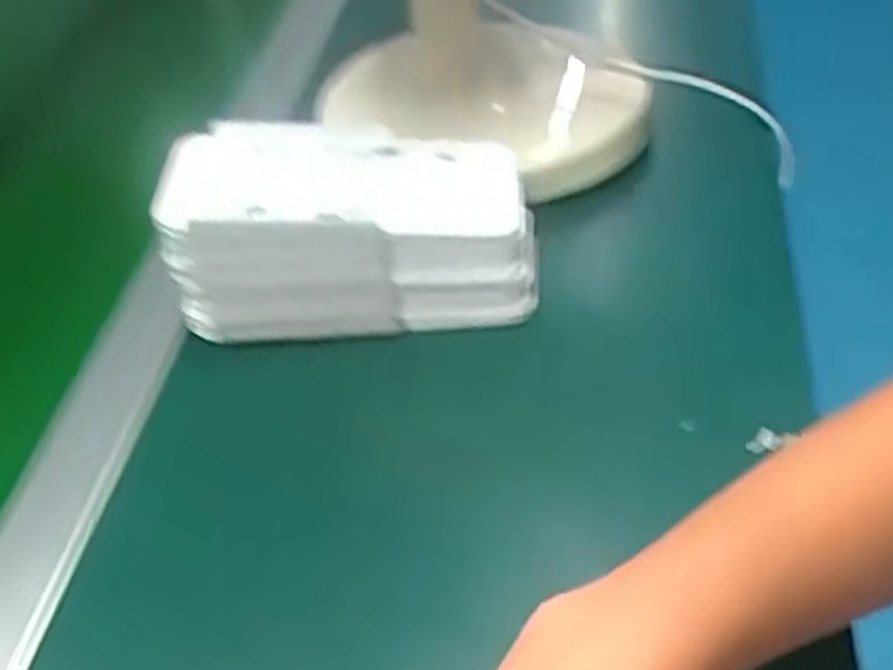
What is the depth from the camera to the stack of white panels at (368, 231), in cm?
50.9
